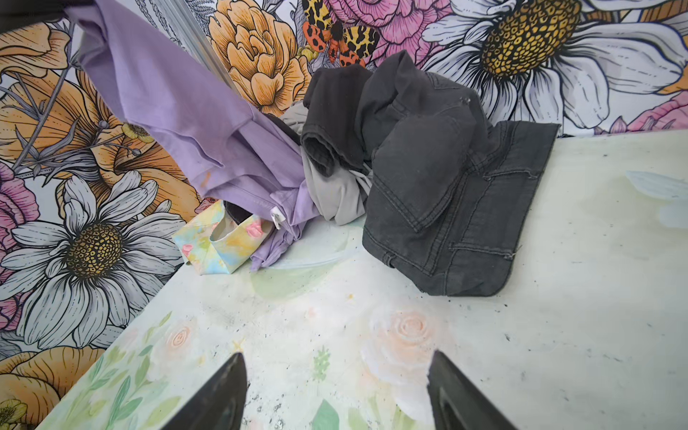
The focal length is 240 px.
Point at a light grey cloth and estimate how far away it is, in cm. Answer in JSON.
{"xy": [335, 193], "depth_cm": 36.8}
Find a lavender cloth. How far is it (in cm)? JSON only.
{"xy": [237, 158], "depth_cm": 30.4}
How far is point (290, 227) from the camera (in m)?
0.386
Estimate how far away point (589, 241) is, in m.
0.249
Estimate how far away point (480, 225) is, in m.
0.276
